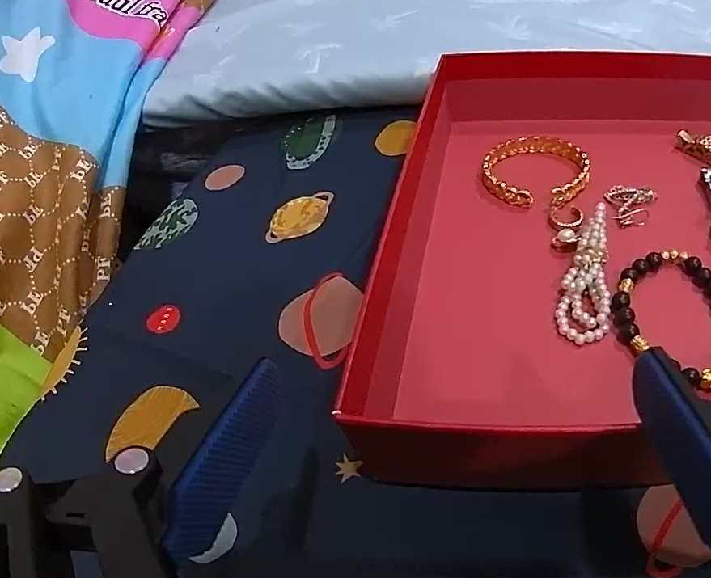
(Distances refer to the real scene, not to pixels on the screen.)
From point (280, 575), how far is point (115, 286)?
194 mm

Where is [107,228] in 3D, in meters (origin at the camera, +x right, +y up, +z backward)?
(-0.184, 0.037, -0.331)

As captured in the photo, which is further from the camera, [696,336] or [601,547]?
[696,336]

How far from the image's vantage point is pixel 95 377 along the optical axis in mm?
226

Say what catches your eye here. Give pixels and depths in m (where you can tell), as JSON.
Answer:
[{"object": "small sparkly earring", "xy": [632, 201], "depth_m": 0.216}, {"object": "dark bead bracelet", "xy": [683, 312]}, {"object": "pearl strand", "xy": [584, 287]}, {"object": "gold cuff bracelet", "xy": [534, 170]}, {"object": "small gold earring", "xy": [565, 229], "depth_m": 0.211}]

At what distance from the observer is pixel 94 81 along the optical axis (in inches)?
14.26

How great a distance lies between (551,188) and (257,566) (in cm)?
22.2

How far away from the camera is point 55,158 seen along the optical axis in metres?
0.325

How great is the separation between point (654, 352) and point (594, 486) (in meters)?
0.065

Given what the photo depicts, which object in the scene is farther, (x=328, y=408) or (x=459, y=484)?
(x=328, y=408)

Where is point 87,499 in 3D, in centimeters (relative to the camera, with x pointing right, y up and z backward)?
(-4.5, -3.6, -6.9)

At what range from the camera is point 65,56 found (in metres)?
0.363

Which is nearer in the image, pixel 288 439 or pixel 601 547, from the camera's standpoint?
pixel 601 547

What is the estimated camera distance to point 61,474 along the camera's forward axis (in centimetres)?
19.0

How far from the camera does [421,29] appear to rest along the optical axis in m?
0.346

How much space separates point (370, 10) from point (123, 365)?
13.85 inches

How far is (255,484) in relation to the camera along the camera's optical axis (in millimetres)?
173

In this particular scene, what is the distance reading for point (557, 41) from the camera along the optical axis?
29.6 cm
